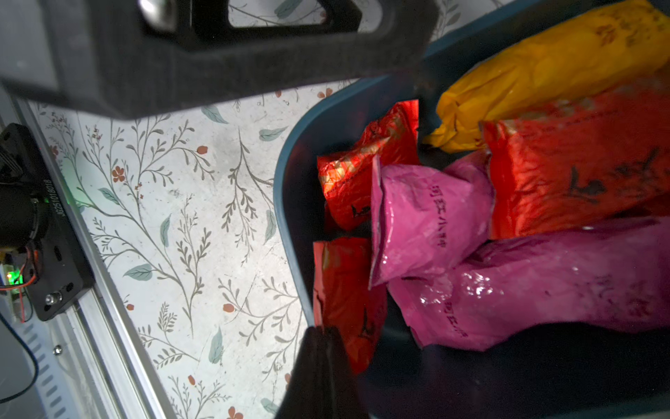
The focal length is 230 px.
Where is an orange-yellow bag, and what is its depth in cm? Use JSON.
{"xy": [598, 56], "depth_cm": 10.3}
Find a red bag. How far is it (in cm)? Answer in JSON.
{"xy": [389, 134], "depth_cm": 12.4}
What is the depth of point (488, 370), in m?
0.124
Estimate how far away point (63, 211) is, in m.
0.244
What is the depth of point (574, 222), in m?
0.099
